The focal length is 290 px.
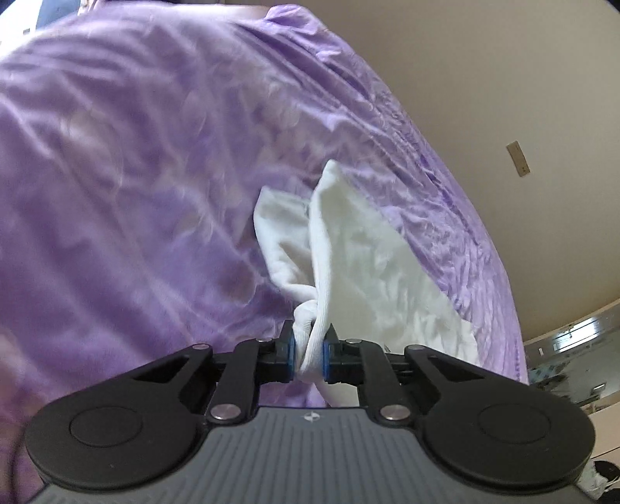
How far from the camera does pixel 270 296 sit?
0.251 meters

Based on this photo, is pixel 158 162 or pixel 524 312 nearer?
pixel 158 162

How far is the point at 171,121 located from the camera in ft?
0.708

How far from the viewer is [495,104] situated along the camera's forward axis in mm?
1292

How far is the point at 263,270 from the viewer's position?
26.0 cm

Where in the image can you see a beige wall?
(504, 77)

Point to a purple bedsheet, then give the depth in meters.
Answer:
(136, 174), 0.188 meters

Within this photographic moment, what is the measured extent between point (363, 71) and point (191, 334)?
33.24 inches

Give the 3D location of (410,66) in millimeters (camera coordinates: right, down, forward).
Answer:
(572, -1107, 1315)

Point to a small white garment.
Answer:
[364,267]

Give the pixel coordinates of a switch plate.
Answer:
(518, 153)

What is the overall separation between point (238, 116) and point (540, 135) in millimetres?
1954

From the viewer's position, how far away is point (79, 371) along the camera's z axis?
11.4 centimetres

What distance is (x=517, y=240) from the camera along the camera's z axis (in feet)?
5.859

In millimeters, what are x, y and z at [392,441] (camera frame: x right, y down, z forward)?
(17, 38, 50)

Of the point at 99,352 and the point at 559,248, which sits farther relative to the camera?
the point at 559,248

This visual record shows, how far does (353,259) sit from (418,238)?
0.268 metres

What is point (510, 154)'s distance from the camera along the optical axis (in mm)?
1449

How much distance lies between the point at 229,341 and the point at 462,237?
0.856 metres

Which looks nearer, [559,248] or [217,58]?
[217,58]

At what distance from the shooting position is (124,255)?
0.555 feet
